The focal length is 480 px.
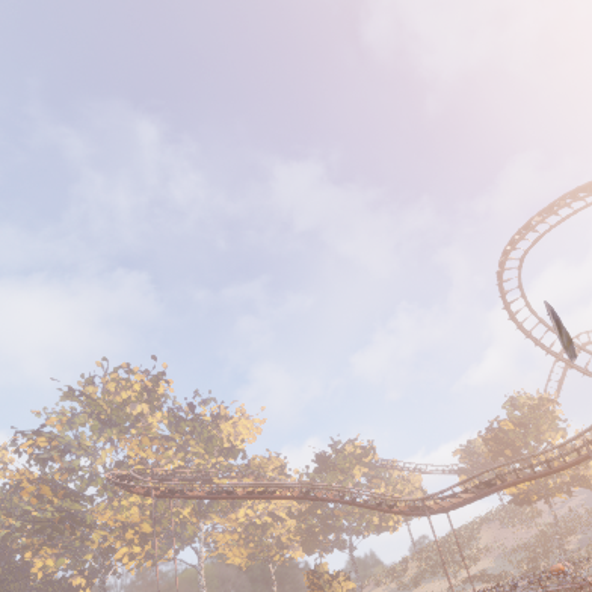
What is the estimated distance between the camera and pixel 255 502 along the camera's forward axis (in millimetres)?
63141

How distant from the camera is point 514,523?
62157mm

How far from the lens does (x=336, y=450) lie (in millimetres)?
66595

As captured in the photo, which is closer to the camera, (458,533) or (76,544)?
(76,544)

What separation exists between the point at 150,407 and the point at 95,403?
30.5ft

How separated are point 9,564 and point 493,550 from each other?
211ft

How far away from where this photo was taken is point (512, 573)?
4536 centimetres

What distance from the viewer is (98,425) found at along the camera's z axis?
67619 mm

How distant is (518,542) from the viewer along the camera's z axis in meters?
52.3

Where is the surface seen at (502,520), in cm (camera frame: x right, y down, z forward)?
(3025, 3331, 6651)

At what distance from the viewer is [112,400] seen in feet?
233

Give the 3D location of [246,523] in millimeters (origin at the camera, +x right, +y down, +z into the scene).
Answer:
(-6646, 31578, 64046)

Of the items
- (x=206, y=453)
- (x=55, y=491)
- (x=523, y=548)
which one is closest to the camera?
(x=523, y=548)

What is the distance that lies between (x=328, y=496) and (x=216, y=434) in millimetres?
40745

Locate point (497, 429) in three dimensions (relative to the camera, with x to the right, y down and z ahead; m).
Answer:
(21.10, 14.30, 48.27)

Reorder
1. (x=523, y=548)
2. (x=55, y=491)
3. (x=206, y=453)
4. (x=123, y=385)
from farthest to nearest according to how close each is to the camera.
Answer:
(x=123, y=385) → (x=206, y=453) → (x=55, y=491) → (x=523, y=548)

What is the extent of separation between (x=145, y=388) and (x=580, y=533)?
6036cm

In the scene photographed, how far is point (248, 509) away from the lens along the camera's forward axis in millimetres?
65779

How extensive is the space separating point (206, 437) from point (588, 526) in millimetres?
47854

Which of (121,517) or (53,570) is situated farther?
(53,570)

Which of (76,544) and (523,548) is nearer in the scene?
(523,548)

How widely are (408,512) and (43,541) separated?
55.0 metres

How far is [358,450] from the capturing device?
62.8 m
